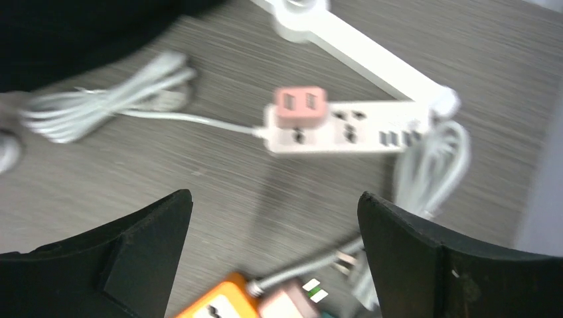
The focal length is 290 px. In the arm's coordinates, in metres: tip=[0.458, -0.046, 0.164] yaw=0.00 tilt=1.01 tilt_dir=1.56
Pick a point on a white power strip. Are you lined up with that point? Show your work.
White power strip: at (366, 127)
Where the gripper would land if lowered vertically: (271, 200)
Gap right in the image ≈ 0.092 m
Gap up in the image ≈ 0.069 m
Image right, in the arm's axes = (cos(yaw), sin(yaw)) = (cos(0.00), sin(0.00)) = (1.000, 0.000)
Image up, in the arm's axes = (-sin(yaw), cos(yaw)) = (0.000, 1.000)
Move = gap right × image right + gap up × image up = 0.092 × (1.000, 0.000) + 0.069 × (0.000, 1.000) = (0.092, 0.069) m
Goal = tip + move = (0.458, -0.046) + (0.092, 0.069) = (0.550, 0.023) m
Distance to move = √(0.092² + 0.069²) = 0.115 m
Lined up (within 0.02 m)? 0.115 ≥ 0.02, so no
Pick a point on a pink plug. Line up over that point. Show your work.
Pink plug: at (301, 107)
Where the gripper would land if lowered vertically: (271, 200)
Gap right in the image ≈ 0.025 m
Gap up in the image ≈ 0.074 m
Image right, in the arm's axes = (cos(yaw), sin(yaw)) = (cos(0.00), sin(0.00)) = (1.000, 0.000)
Image up, in the arm's axes = (-sin(yaw), cos(yaw)) = (0.000, 1.000)
Move = gap right × image right + gap up × image up = 0.025 × (1.000, 0.000) + 0.074 × (0.000, 1.000) = (0.025, 0.074) m
Goal = tip + move = (0.458, -0.046) + (0.025, 0.074) = (0.483, 0.028) m
Distance to move = √(0.025² + 0.074²) = 0.078 m
Lined up before the move (within 0.02 m)? 0.078 ≥ 0.02, so no
